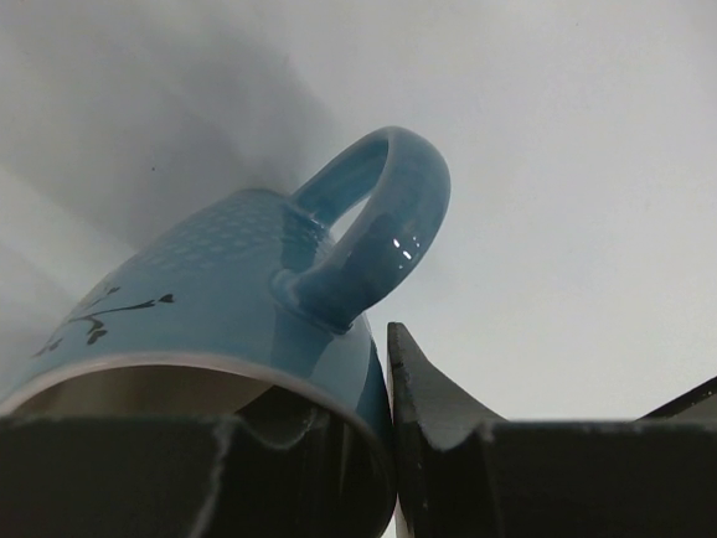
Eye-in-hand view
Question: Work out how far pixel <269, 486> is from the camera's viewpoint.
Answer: 1.9in

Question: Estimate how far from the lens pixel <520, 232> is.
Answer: 7.4in

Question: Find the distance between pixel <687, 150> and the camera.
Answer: 6.8in

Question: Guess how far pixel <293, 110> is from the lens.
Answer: 6.3in

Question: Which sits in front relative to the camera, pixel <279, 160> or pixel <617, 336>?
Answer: pixel <279, 160>

